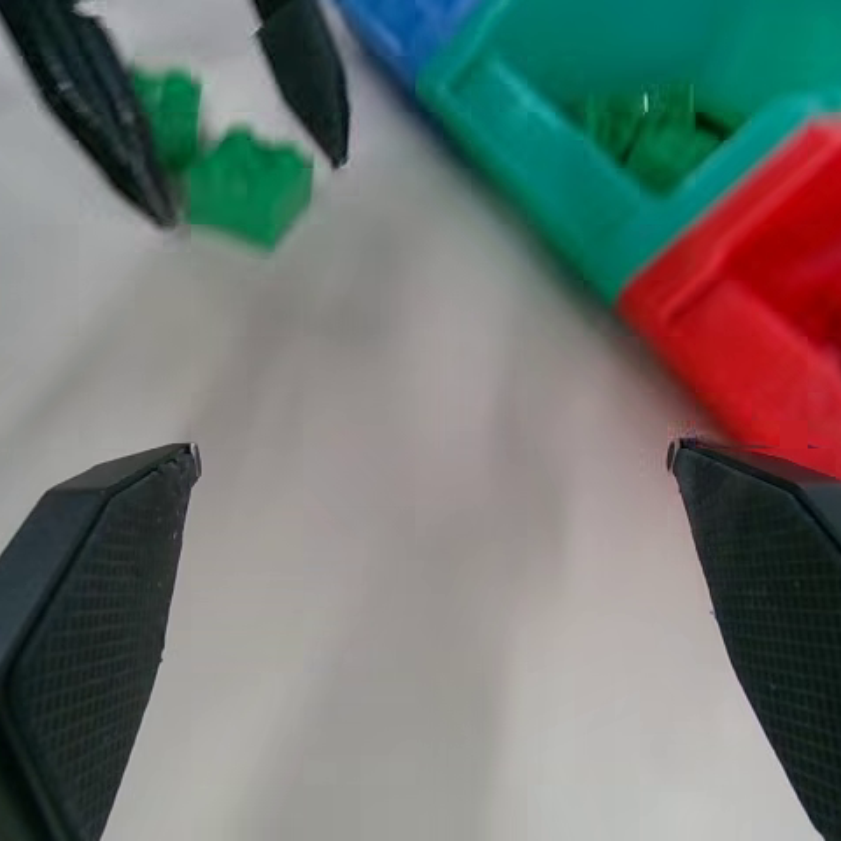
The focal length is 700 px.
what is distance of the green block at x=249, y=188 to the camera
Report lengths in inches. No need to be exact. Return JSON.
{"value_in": 8}
